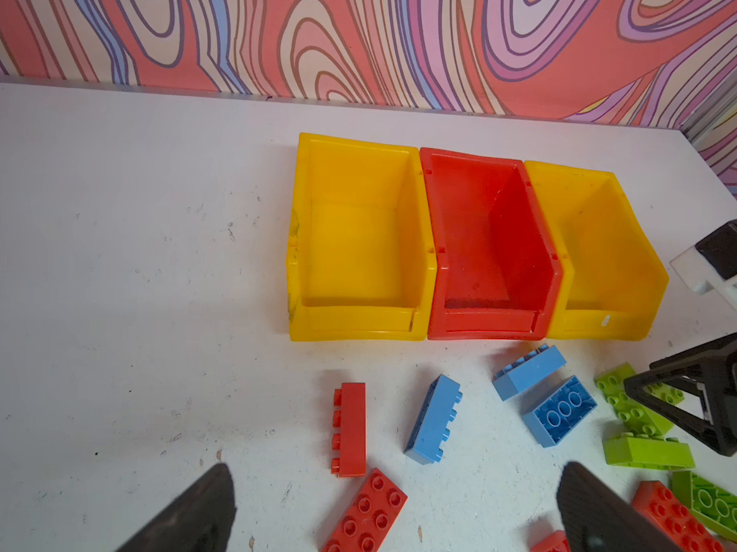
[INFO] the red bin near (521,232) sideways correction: right by 137 millimetres
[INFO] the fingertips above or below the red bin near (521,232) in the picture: below
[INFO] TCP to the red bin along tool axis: 283 millimetres
